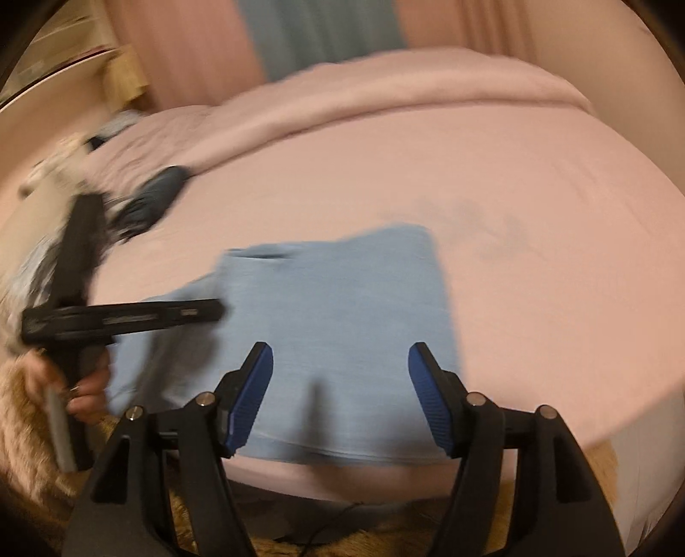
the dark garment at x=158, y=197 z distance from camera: 52 cm
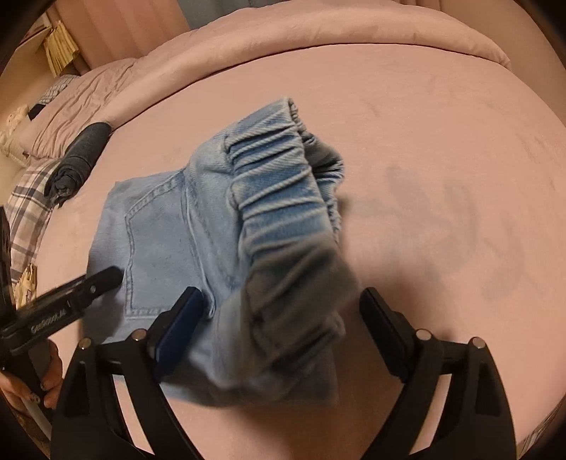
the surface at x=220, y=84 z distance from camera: 31 cm
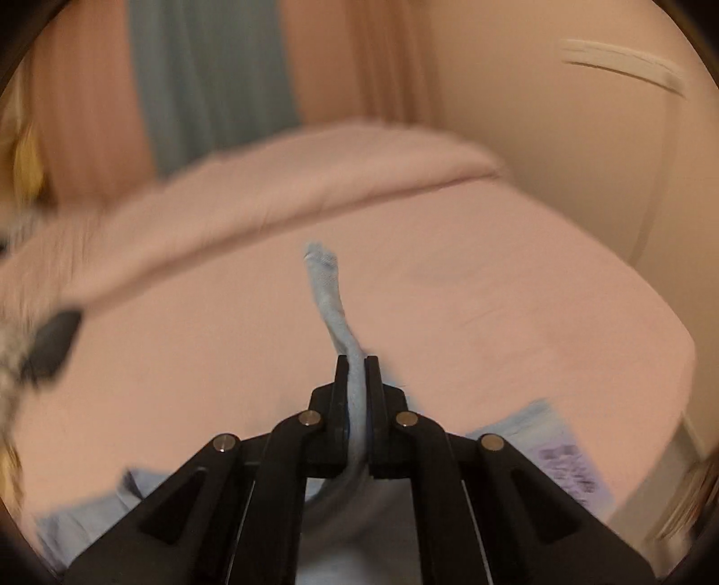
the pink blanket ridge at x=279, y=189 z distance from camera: 50 cm
